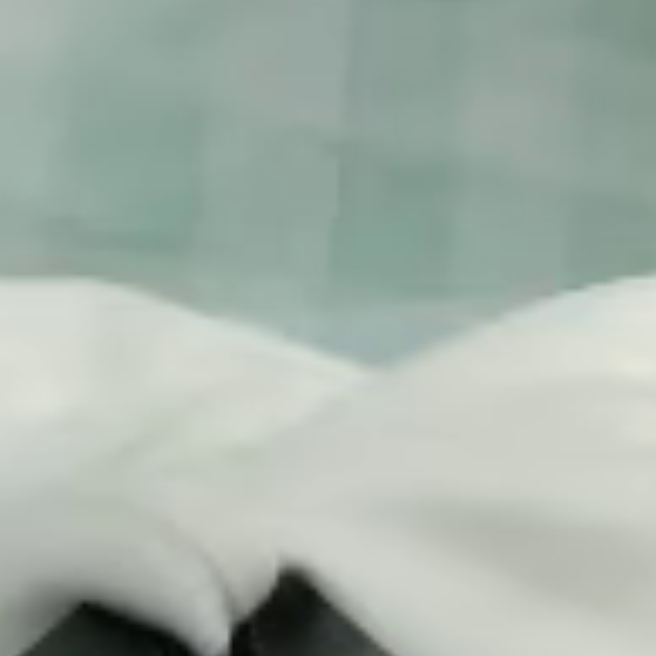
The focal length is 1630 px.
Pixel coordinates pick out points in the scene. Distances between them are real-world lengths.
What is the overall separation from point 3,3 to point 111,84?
32 mm

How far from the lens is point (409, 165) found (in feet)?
1.426

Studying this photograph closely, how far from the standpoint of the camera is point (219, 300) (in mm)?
401

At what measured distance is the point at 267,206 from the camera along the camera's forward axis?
410mm

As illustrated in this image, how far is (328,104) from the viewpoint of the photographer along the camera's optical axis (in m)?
0.422

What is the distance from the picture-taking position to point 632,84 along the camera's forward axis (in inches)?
18.91

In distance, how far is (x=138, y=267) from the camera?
1.279 feet

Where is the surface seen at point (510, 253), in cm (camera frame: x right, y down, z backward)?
(5.0, -2.0, -45.2)

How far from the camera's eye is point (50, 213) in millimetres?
377

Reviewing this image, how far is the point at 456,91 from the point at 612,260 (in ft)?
0.231

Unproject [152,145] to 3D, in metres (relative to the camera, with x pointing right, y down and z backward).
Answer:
(-0.043, -0.044, -0.393)

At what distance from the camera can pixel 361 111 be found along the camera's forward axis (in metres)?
0.428

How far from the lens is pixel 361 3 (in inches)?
16.92

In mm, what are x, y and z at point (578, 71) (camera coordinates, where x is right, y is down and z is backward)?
(71, -73, -469)
